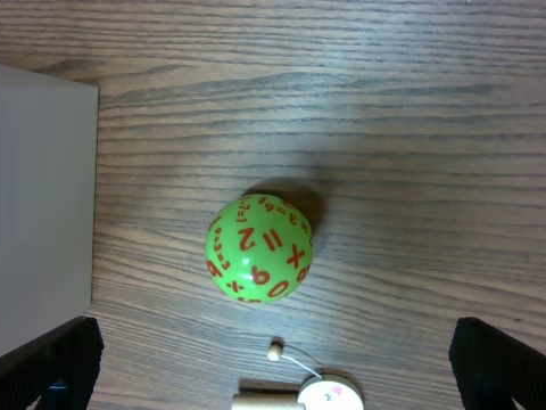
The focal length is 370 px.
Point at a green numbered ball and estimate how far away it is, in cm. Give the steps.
Position in the image: (259, 229)
Opposite edges: (205, 248), (312, 248)
Apparent size = 312 - 205 = 107 px
Real size: about 6.1 cm
Distance from the camera = focal length * real size / apparent size = 370 * 6.1 / 107 = 21.1 cm
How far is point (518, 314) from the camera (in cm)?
23.7
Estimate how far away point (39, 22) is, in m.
0.253
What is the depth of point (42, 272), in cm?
24.3
